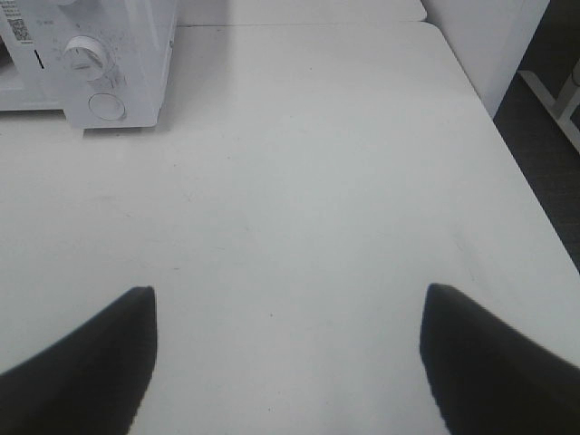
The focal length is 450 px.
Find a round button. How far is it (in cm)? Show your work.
Location: (105, 106)
Edge pixels: (89, 106), (124, 106)
Apparent span = 124 - 89 = 35 px
Physical span: about 3.7 cm
Depth = focal length * physical span / apparent span = 450 * 3.7 / 35 = 47.6 cm
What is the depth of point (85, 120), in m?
0.499
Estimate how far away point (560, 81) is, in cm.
199.5
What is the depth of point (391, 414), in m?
0.330
